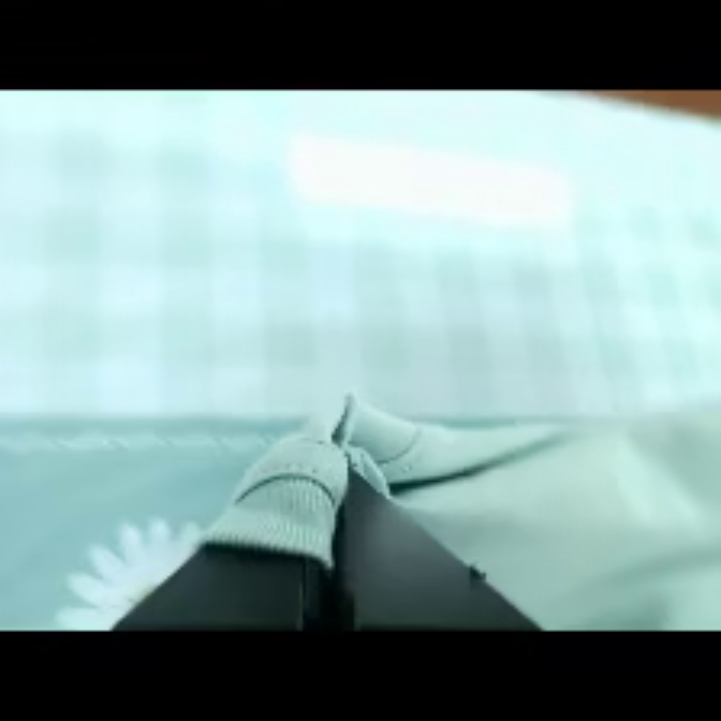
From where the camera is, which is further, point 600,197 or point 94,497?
point 600,197

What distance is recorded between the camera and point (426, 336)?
0.61 m

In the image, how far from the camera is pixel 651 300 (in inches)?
28.66

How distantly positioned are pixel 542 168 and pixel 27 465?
1.741 ft

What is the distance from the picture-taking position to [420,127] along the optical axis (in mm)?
691

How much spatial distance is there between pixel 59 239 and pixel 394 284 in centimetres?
25.5

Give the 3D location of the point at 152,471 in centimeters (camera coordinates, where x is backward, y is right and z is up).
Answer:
(-48.7, -11.5, -6.2)

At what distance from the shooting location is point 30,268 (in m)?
0.51

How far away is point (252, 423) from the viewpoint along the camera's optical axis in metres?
0.53

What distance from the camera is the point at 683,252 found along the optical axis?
2.527 feet

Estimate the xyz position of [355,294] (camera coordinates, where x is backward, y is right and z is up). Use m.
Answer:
(-0.605, 0.015, 0.061)

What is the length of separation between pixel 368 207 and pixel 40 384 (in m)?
0.30

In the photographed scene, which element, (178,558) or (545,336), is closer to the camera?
(178,558)

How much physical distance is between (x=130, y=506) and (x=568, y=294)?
42.7cm

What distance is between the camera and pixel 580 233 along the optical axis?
2.380ft

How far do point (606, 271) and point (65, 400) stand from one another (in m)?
0.49

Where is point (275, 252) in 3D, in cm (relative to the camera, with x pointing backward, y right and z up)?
(-59.0, -4.6, 9.2)

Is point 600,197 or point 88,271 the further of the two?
point 600,197

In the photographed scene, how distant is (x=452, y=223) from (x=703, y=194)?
0.33 m

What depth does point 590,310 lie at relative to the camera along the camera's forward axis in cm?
69.4

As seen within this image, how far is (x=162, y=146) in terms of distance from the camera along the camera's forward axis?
0.58 metres
